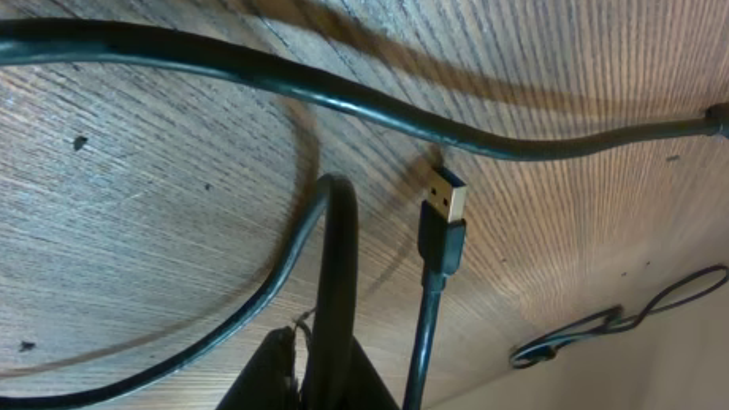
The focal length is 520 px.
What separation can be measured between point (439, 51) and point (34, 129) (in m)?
0.079

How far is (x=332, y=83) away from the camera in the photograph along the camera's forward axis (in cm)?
9.2

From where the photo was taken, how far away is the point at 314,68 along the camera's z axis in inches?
3.56

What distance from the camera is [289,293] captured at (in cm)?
19.1

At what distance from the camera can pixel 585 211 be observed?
246 millimetres

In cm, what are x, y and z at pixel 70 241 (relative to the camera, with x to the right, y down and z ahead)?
(-6.7, 0.8, 11.2)

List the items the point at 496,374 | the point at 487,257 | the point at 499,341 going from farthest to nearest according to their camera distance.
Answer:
the point at 496,374 → the point at 499,341 → the point at 487,257

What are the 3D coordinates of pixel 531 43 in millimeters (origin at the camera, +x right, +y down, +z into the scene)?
(37, -37, 118)

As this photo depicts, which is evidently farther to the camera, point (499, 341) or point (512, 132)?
point (499, 341)

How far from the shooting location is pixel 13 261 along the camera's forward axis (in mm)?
110

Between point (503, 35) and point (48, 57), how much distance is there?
88mm

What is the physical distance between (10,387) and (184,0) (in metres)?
0.163

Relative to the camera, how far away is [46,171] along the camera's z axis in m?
0.091

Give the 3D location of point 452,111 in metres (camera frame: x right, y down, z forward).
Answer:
(0.021, -0.023, 0.129)

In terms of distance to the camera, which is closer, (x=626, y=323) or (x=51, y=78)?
(x=51, y=78)

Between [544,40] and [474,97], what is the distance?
0.78 inches

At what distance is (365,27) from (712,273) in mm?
732

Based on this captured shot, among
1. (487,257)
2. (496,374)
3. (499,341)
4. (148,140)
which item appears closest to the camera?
(148,140)

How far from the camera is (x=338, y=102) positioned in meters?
0.094

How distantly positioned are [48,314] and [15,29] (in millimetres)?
99

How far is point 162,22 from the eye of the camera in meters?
0.075

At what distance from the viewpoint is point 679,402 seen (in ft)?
2.555

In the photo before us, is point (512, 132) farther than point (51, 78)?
Yes
